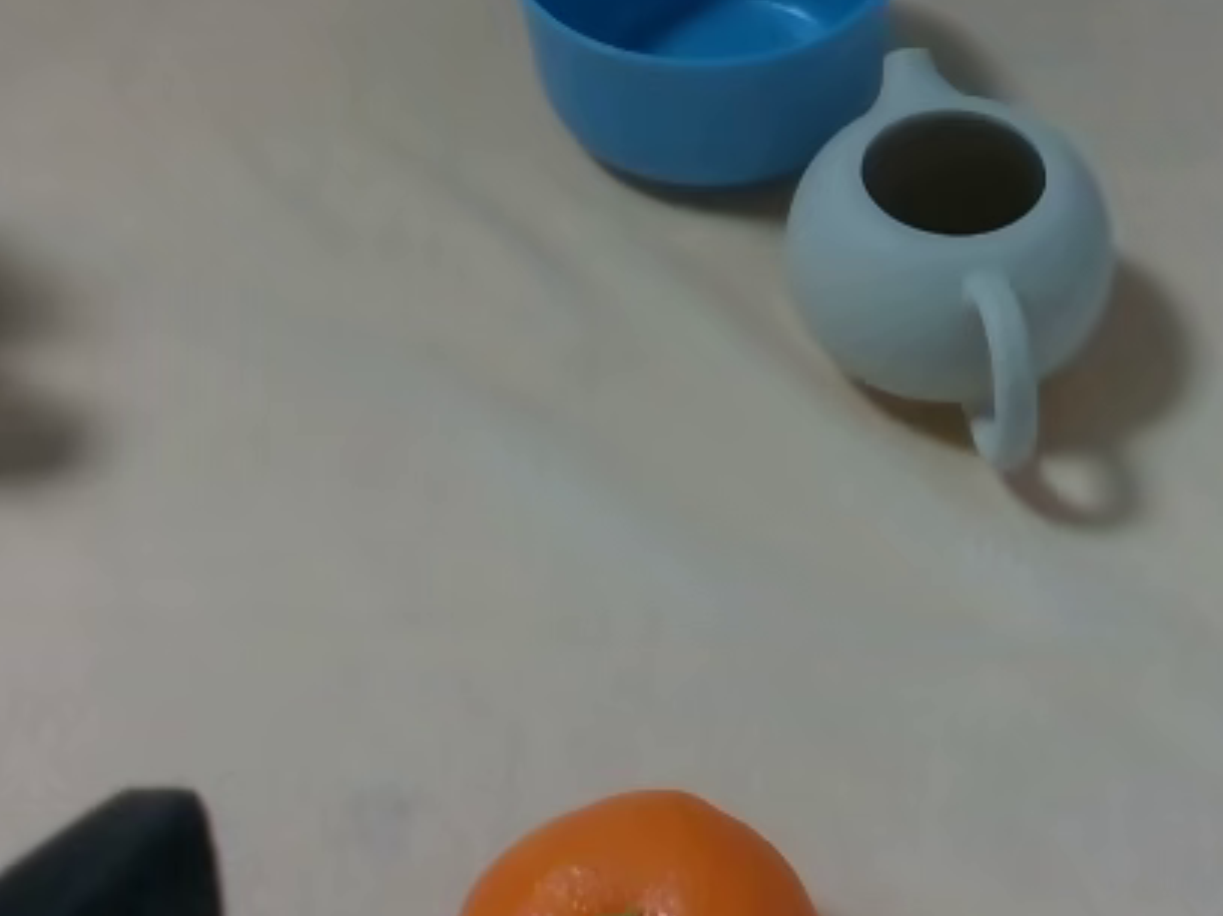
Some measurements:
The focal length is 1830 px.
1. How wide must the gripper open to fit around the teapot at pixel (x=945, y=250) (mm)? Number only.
86
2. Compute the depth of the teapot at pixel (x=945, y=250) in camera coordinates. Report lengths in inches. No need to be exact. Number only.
18
